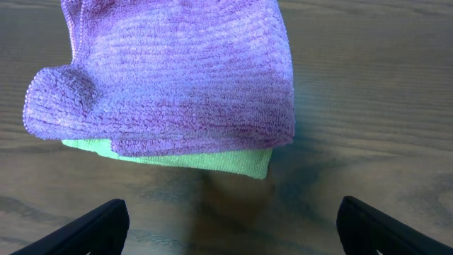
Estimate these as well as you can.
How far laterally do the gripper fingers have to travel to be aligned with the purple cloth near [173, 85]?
Left 35 millimeters
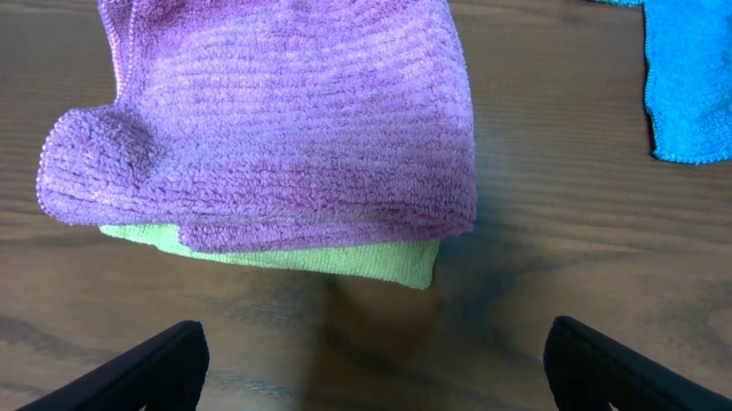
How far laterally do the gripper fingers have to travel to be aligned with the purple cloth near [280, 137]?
Left 35 millimeters
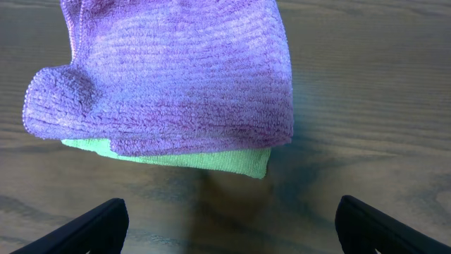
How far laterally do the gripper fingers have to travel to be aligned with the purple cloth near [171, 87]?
Left 35 millimeters
